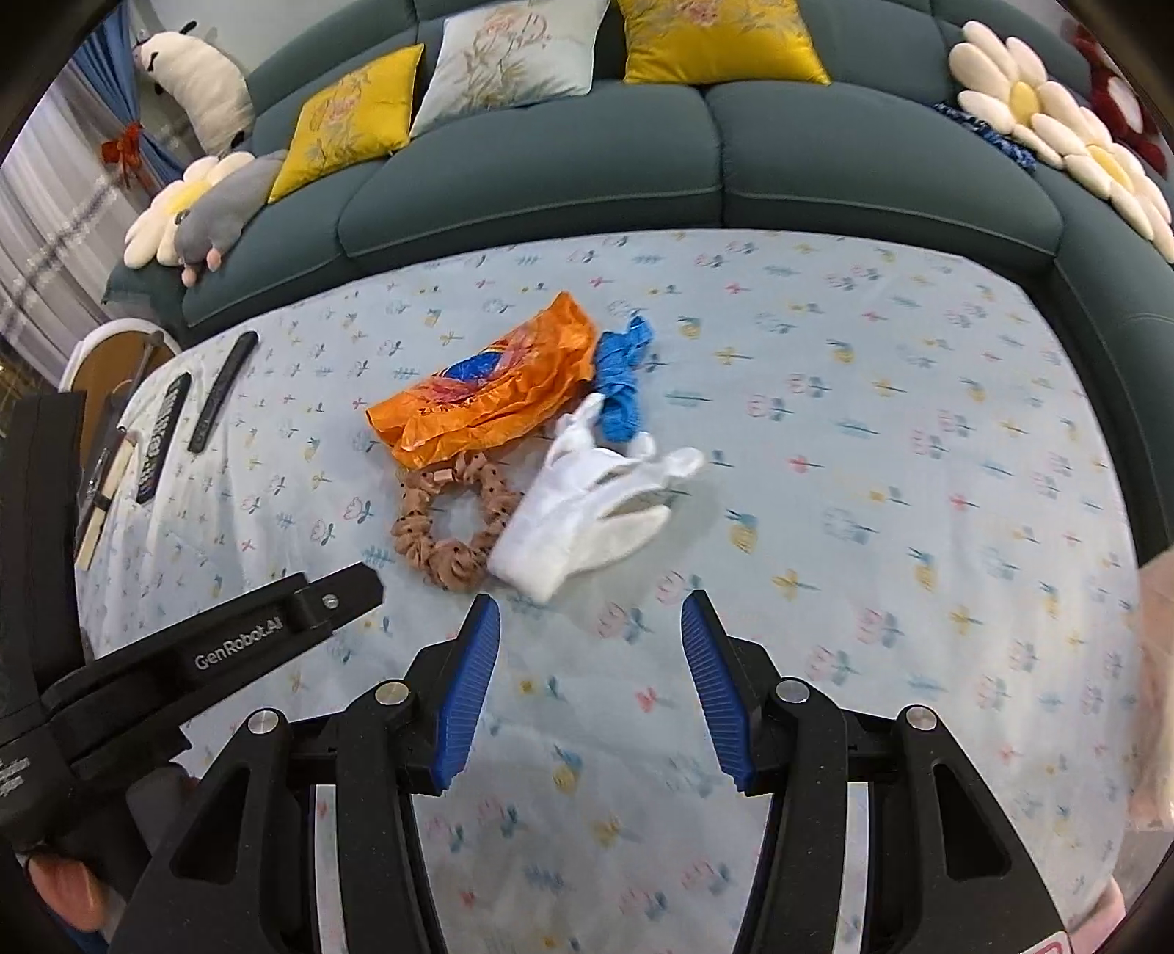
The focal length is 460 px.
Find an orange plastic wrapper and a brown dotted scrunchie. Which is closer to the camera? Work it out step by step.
Orange plastic wrapper: at (495, 395), depth ≈ 25.0 cm
Brown dotted scrunchie: at (454, 564), depth ≈ 21.4 cm
Compare the depths: 21.4 < 25.0
Closer: brown dotted scrunchie
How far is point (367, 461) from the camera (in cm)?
27.1
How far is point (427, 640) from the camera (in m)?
0.212
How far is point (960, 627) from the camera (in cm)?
15.9
